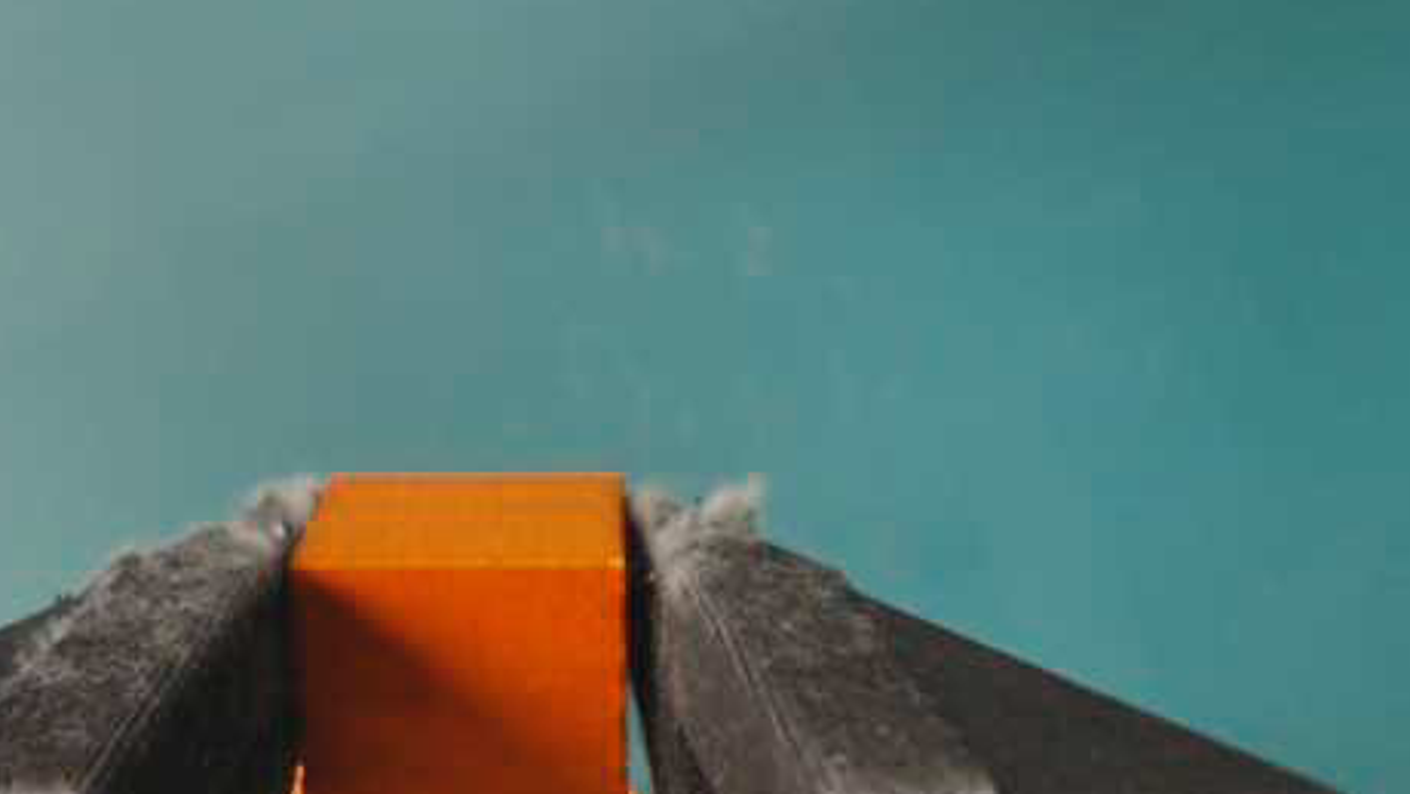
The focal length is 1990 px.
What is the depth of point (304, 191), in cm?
34.3
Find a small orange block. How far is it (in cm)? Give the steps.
Pixel: (458, 599)
Endpoints: (298, 668), (623, 668)
Size in pixels = 623 - 298 = 325 px
Real size ≈ 2.4 cm
Distance = focal length * real size / size in pixels = 1990 * 2.4 / 325 = 14.7 cm
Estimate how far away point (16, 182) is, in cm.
34.4
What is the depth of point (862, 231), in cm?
34.1
